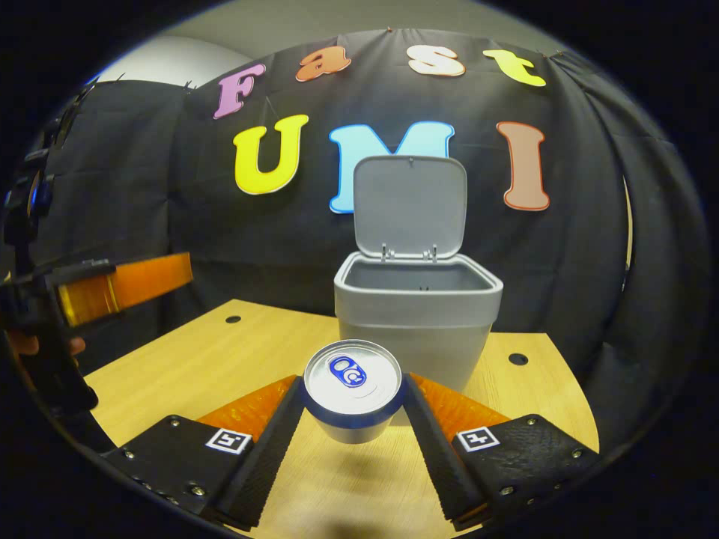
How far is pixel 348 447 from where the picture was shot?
0.276m

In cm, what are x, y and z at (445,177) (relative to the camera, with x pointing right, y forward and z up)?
(14.5, 36.0, 17.8)

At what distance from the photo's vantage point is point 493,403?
1.114 ft

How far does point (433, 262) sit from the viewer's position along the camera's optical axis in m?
0.421

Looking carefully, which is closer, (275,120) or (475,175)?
(475,175)

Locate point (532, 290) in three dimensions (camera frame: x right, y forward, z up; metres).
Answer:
(0.533, 0.598, -0.067)

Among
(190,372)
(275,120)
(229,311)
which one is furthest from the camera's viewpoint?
(229,311)

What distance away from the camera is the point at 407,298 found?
233 millimetres

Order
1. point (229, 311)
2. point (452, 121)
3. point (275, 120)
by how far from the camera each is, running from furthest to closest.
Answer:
point (229, 311) > point (275, 120) > point (452, 121)

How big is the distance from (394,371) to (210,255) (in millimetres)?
937

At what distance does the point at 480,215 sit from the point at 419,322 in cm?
48.3

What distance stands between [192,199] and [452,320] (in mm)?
1040

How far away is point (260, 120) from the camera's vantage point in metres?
0.640

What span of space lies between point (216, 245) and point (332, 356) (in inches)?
34.36

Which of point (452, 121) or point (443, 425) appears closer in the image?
point (443, 425)

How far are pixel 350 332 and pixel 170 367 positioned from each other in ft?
1.658

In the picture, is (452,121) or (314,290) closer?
(452,121)

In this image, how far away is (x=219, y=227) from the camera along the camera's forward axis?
78.1 cm

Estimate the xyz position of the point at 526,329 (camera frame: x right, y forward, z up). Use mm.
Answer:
(557, 634, -221)

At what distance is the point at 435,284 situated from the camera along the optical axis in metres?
0.435

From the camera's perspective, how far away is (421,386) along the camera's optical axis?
12.3 centimetres

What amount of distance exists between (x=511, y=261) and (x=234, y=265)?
93.0 centimetres

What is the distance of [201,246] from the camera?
0.824 m
